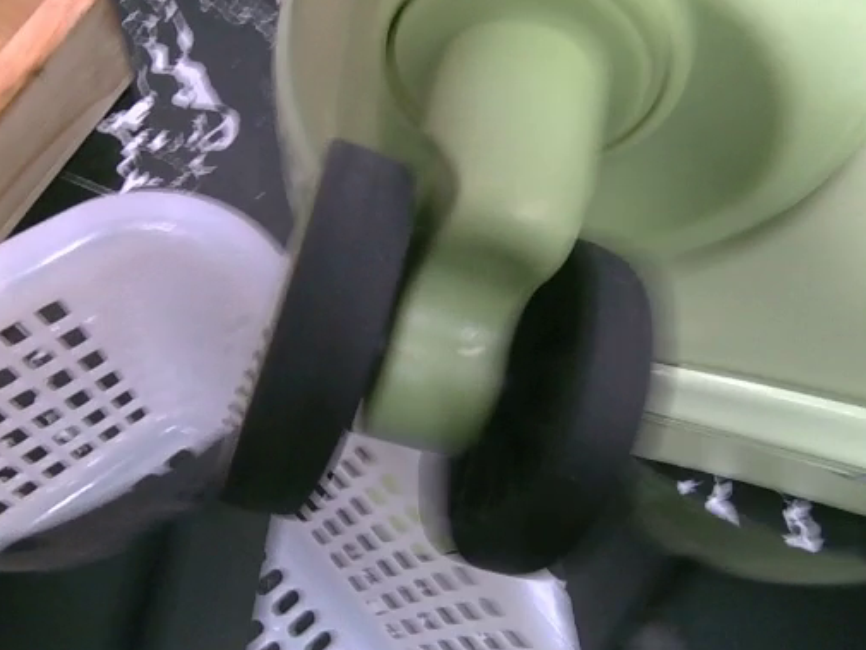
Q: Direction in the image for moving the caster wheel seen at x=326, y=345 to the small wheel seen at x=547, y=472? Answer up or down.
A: Down
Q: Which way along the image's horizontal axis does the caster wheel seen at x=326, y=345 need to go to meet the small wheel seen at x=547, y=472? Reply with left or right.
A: Right
